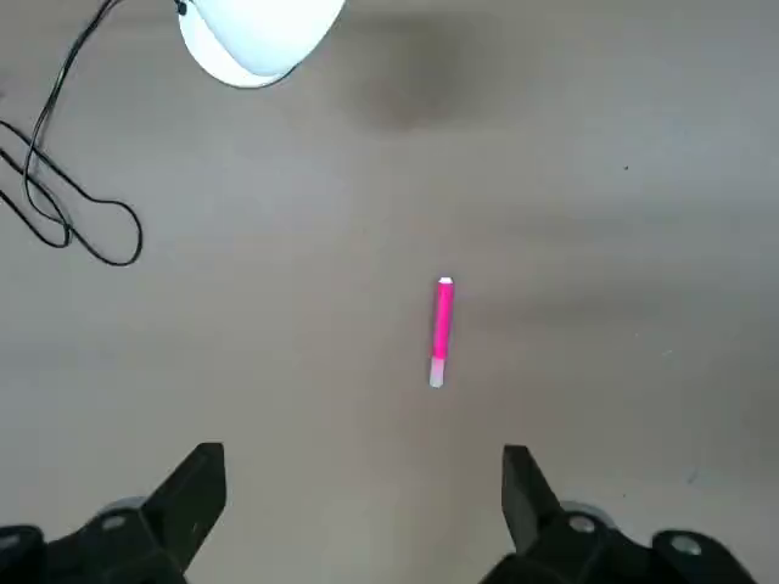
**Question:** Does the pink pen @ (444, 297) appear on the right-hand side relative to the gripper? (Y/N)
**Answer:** Y

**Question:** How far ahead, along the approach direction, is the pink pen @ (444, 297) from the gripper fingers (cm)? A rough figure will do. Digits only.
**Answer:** 39

